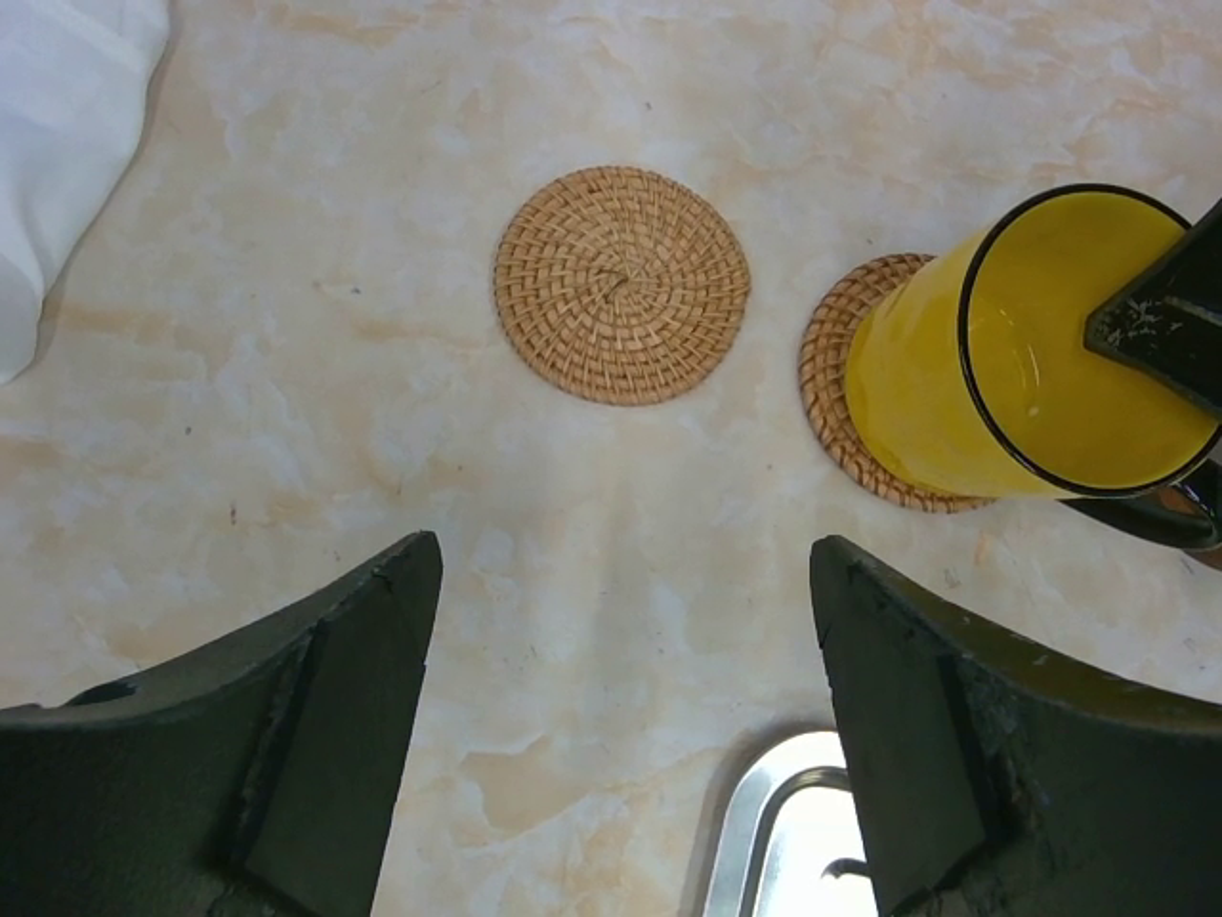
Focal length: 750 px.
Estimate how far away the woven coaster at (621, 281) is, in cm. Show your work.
Actual size ≈ 9.6 cm
Edge pixels: (508, 230), (730, 341)
Size in pixels = √((730 - 508)² + (341 - 230)²) = 248 px
Depth = focal length · actual size / size in pixels = 750 · 9.6 / 248 = 29.0 cm
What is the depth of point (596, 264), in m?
0.288
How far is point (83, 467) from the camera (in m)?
0.252
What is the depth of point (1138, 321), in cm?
22.4
